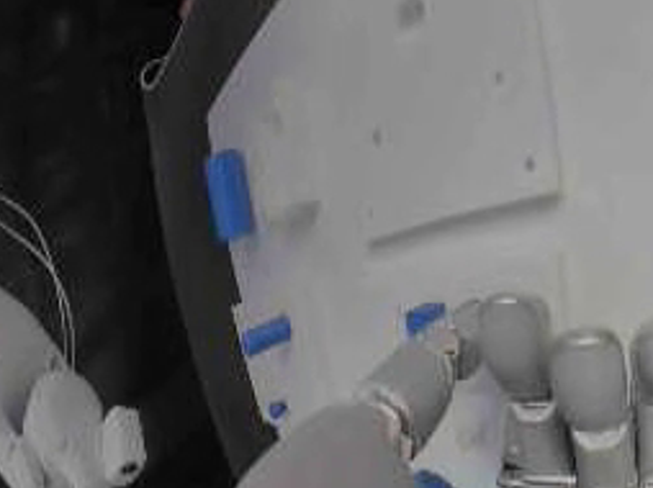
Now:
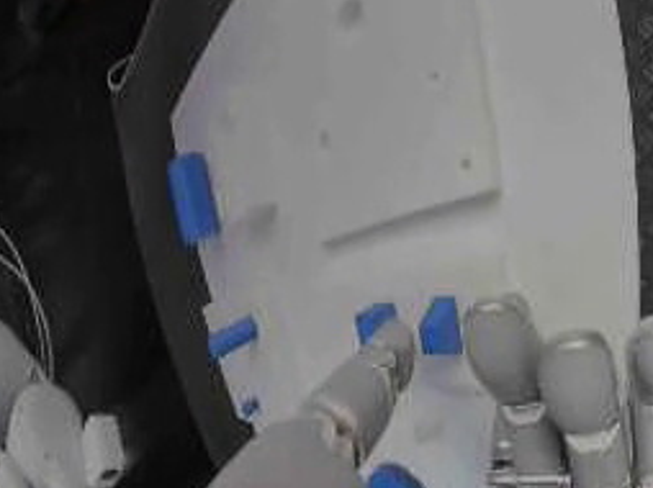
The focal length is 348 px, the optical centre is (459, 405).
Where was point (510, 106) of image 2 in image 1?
[573, 112]
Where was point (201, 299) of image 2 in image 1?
[231, 298]
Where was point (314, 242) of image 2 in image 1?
[360, 241]
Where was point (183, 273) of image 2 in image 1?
[212, 272]
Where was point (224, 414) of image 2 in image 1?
[248, 417]
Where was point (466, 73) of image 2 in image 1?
[531, 76]
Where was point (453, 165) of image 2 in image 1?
[515, 167]
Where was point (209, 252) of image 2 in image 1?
[242, 251]
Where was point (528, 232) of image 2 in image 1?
[589, 236]
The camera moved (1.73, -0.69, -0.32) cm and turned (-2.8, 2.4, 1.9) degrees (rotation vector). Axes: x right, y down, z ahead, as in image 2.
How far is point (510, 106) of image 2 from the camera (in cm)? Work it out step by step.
In image 1: (573, 112)
Lens distortion: too large to triangulate
Depth ≈ 11.3 cm
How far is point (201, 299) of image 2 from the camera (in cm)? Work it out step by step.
In image 1: (231, 298)
Lens distortion: too large to triangulate
Depth ≈ 32.9 cm
